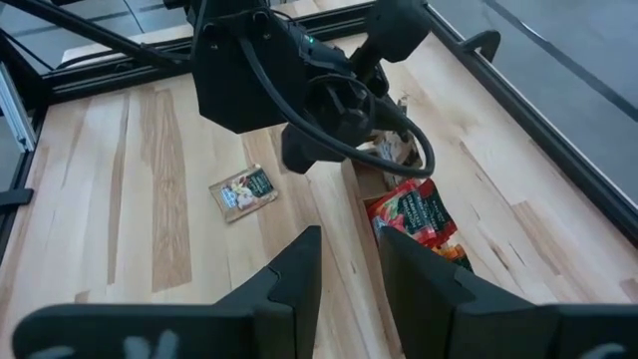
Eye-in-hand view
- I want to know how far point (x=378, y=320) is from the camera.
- It's 33.5cm away.
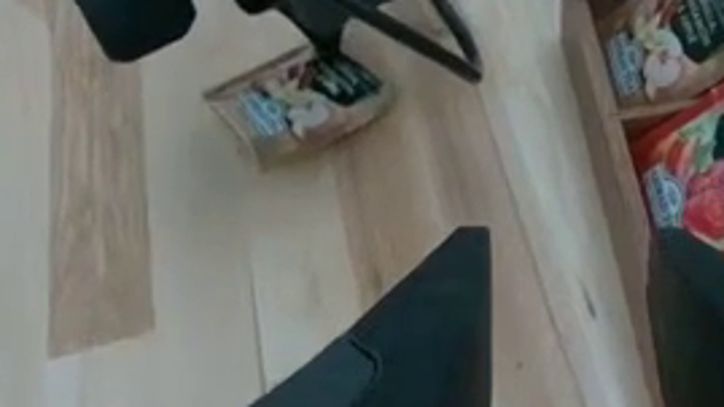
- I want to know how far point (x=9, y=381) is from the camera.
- It's 40.0cm away.
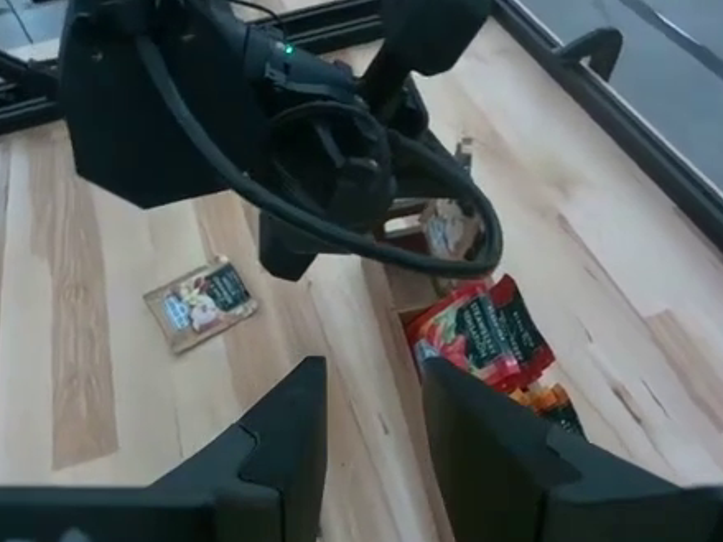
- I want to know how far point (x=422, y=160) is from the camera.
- It's 29.1cm away.
